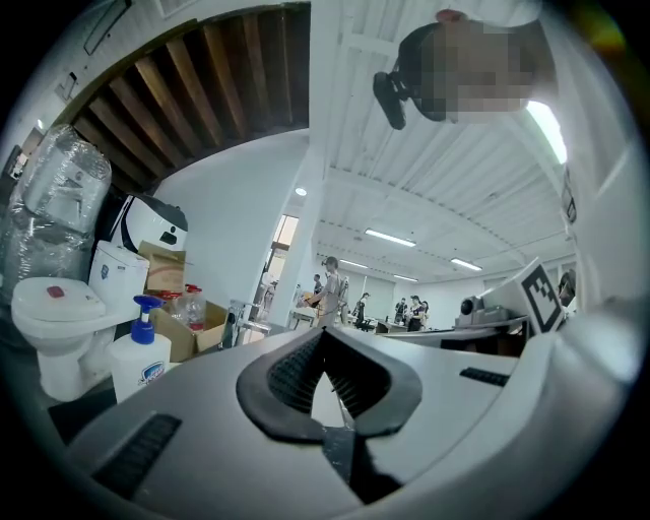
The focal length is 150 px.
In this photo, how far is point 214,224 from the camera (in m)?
1.159

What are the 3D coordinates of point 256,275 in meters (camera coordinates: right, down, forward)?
(-0.526, 0.151, 1.147)

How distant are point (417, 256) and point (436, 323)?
9.087 ft

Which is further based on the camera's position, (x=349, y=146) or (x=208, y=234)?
(x=349, y=146)

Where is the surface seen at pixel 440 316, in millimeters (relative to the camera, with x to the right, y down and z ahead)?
(4162, 2133, 4486)

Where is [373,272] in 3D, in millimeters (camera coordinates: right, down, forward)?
(1641, 530, 4888)

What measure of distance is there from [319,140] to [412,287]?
17.813ft

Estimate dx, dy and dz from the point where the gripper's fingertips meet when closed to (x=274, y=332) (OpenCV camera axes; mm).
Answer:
(-273, 363, 657)

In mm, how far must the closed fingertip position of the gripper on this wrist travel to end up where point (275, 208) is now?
1331

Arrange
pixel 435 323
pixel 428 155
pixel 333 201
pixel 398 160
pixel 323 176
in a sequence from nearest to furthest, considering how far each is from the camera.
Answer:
pixel 428 155 < pixel 398 160 < pixel 323 176 < pixel 333 201 < pixel 435 323

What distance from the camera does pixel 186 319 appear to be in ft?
2.541

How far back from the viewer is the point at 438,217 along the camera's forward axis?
2147 mm

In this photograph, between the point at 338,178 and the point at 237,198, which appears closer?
the point at 237,198

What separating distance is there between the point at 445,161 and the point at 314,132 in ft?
5.206

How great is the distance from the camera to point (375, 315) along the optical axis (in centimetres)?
480.2

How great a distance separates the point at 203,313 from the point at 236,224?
0.760 metres

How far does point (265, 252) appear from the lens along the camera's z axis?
3.975 ft

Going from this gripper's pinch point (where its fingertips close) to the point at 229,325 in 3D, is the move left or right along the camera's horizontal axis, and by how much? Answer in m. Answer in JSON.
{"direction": "left", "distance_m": 0.314}

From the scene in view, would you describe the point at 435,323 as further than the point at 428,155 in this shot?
Yes

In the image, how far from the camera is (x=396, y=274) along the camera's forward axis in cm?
459.0

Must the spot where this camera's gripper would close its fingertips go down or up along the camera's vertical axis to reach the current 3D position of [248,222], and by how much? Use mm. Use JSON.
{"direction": "up", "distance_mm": 340}

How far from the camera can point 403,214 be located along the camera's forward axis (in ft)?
8.755

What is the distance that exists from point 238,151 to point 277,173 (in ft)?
1.901

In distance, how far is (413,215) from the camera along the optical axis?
260.2 cm

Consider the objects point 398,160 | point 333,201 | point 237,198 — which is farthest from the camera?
point 333,201

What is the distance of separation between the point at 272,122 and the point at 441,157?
1963 mm

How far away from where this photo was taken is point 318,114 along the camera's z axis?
1.143 meters
